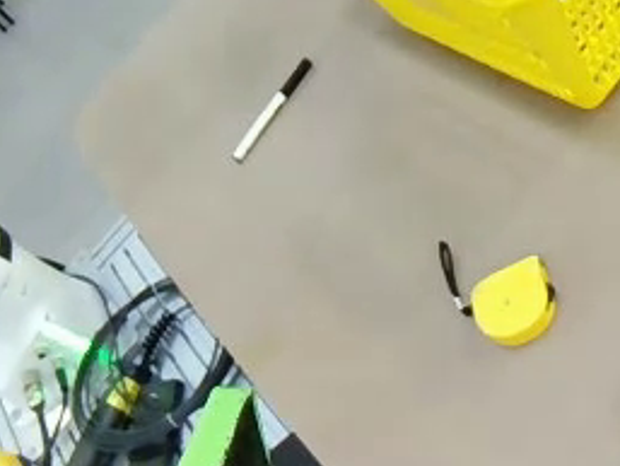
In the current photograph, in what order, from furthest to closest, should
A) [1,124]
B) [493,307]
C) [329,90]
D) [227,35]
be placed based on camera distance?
[1,124]
[227,35]
[329,90]
[493,307]

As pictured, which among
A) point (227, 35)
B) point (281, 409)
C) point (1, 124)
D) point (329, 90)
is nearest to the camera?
point (281, 409)

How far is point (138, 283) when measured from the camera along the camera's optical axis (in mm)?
1143

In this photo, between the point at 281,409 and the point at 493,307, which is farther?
the point at 281,409

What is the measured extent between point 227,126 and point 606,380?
2.214 ft

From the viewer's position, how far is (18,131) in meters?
3.36

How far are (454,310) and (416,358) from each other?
0.176ft

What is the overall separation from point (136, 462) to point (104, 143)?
558mm

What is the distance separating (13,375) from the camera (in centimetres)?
110.6

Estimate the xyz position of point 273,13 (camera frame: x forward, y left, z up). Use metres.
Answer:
(1.220, 0.057, 0.307)

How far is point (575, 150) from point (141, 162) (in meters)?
0.70

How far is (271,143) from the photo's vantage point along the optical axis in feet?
3.49

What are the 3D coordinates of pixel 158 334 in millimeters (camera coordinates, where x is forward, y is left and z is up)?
(1059, 186, -124)

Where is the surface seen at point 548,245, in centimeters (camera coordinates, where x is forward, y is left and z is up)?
(70.7, -19.5, -1.2)

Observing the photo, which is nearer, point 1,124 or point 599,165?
point 599,165

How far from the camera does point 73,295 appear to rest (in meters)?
1.15

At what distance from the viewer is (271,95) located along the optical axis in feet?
3.65

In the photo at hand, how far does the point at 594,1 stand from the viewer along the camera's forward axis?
0.63 m

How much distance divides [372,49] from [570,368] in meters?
0.51

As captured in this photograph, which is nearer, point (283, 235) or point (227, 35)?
point (283, 235)

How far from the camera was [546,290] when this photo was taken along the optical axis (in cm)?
64.8

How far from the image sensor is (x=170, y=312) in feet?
3.50

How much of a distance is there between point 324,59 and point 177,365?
1.351 ft
